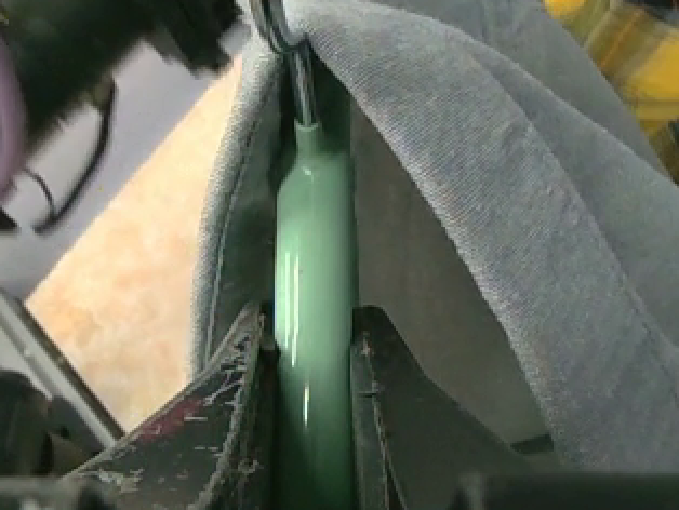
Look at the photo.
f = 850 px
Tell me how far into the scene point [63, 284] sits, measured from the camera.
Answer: 843 mm.
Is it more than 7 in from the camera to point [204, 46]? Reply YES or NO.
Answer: YES.
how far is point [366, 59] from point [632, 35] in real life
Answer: 473 mm.
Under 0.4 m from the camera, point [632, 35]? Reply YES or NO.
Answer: NO.
